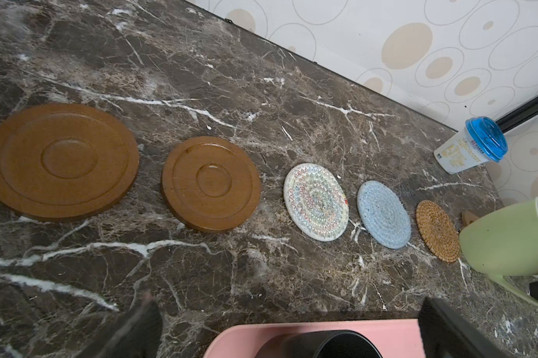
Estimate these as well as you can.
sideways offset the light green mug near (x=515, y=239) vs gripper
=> 0.270m to the right
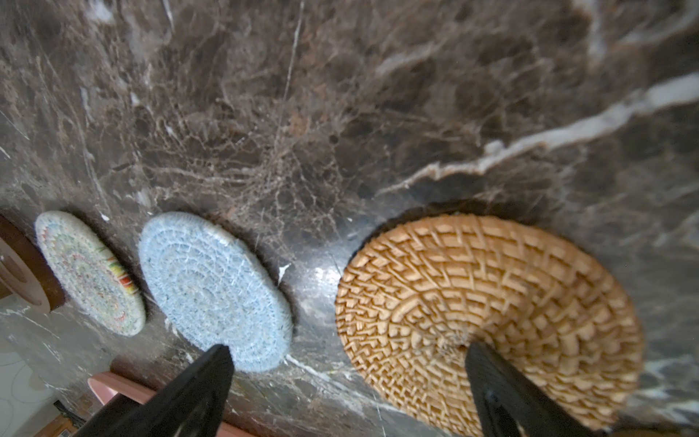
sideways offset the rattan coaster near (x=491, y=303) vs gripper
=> 0.049m to the right
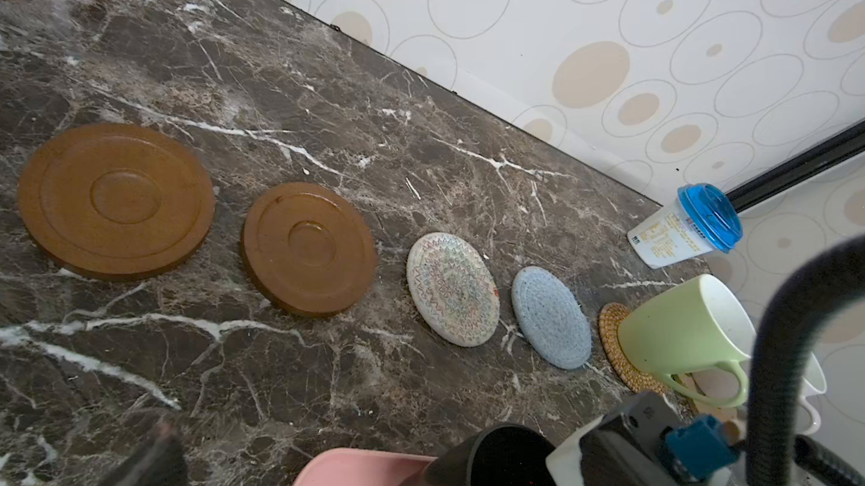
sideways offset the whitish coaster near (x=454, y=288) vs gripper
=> 0.067m to the right
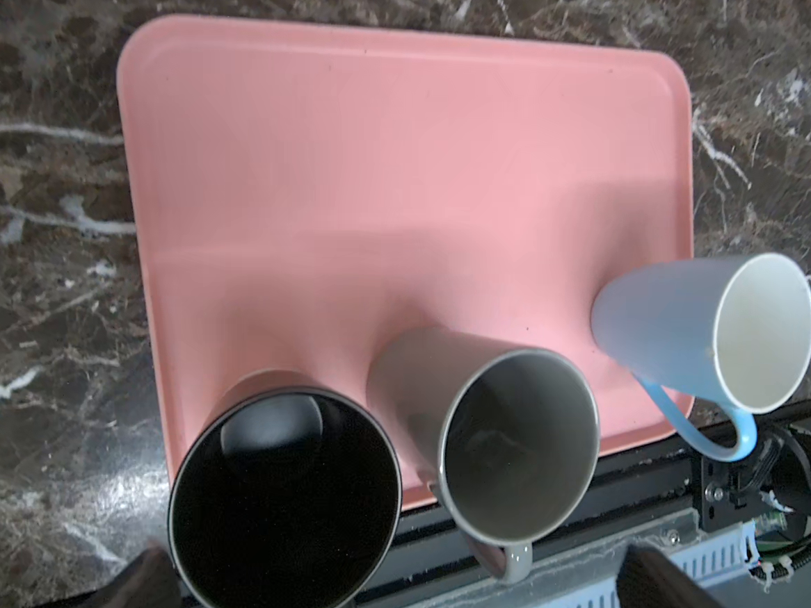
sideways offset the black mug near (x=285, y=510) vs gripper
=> 0.061m to the left
